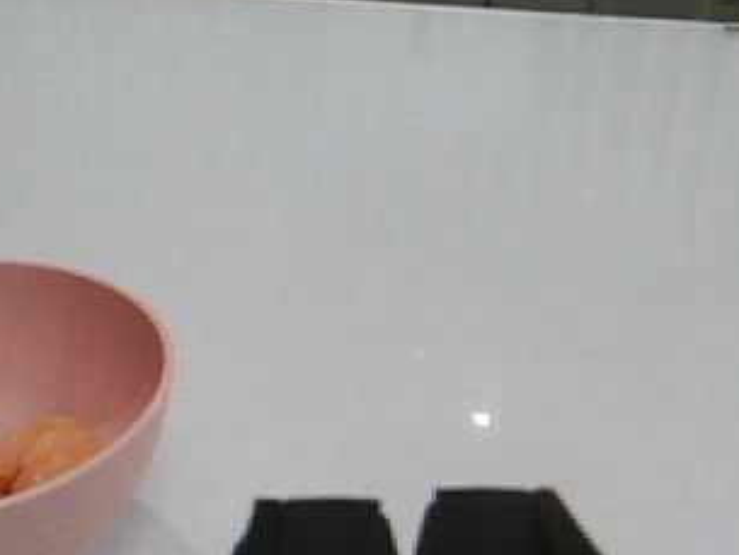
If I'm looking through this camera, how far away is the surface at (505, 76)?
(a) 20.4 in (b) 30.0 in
(b)
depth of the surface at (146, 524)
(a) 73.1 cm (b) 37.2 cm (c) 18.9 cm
(b)
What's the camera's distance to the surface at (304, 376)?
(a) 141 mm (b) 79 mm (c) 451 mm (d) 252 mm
(c)
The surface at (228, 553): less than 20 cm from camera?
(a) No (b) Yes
(a)
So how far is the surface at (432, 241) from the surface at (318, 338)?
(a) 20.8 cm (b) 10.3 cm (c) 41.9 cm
(b)
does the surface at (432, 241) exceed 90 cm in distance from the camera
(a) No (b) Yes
(a)
